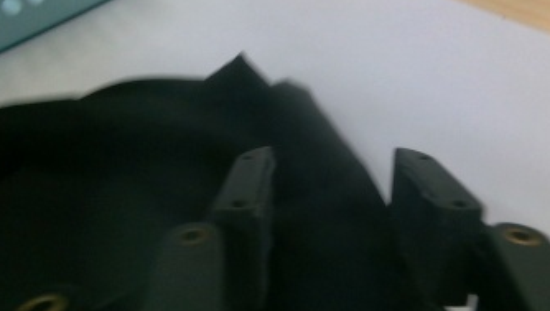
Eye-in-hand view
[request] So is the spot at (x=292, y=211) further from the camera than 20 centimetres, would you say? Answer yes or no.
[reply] no
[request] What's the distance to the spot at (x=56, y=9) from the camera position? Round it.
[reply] 25 centimetres
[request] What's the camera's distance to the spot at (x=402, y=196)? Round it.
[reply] 9 centimetres
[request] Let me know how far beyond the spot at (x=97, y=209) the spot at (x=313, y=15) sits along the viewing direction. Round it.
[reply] 8 centimetres
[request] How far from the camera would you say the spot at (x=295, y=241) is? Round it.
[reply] 13 centimetres
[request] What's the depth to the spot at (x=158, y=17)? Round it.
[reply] 25 centimetres
